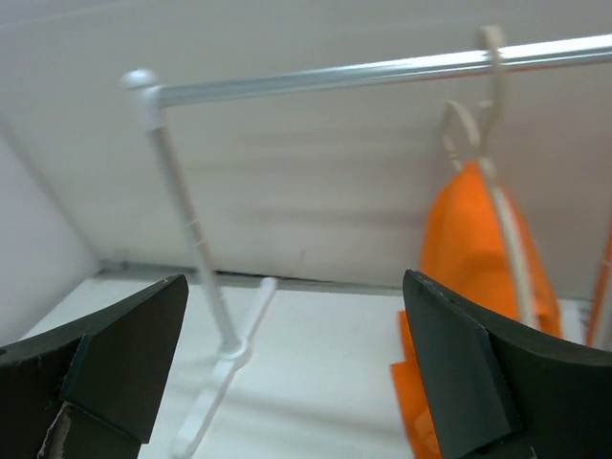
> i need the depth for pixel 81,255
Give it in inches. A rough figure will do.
38
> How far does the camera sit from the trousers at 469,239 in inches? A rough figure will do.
15
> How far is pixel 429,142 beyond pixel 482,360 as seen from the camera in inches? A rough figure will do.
20
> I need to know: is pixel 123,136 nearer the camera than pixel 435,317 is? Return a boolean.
false
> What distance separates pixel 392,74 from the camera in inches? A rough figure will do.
13
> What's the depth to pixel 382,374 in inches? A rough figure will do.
23
